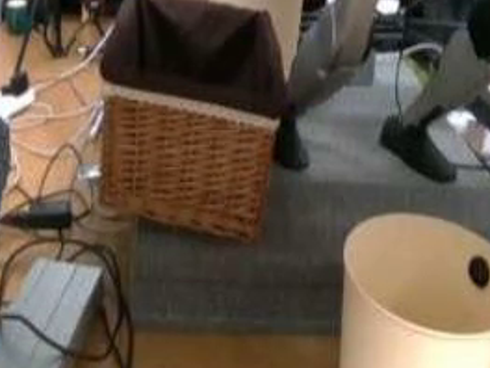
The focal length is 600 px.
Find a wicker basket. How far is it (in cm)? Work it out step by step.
Position in the image: (186, 162)
Edge pixels: (103, 147), (267, 180)
Span in pixels = √((267 - 103)² + (180 - 147)²) = 167 px
True span ≈ 29.0 cm
Depth = focal length · true span / span in pixels = 600 · 29.0 / 167 = 104.2 cm
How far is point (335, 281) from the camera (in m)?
1.065
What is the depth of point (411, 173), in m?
1.333
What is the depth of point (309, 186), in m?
1.267
